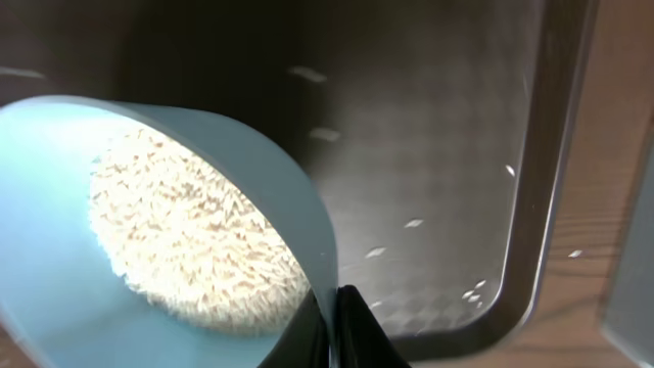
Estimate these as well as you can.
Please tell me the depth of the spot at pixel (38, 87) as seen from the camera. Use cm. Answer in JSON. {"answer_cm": 15.6}
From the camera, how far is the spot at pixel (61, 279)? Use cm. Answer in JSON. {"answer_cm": 12.6}
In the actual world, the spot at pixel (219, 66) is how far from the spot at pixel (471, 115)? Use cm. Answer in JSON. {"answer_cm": 12.7}
